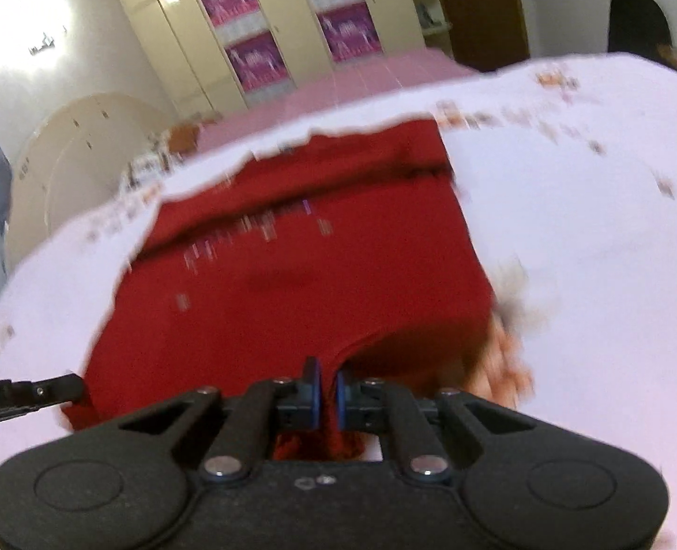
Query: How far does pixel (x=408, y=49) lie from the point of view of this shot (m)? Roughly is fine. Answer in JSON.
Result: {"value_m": 2.3}
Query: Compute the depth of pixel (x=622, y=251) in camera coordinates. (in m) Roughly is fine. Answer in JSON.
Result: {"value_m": 0.2}
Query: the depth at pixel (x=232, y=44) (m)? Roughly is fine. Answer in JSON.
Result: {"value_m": 2.2}
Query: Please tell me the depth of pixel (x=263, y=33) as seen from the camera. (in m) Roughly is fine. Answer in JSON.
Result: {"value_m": 2.1}
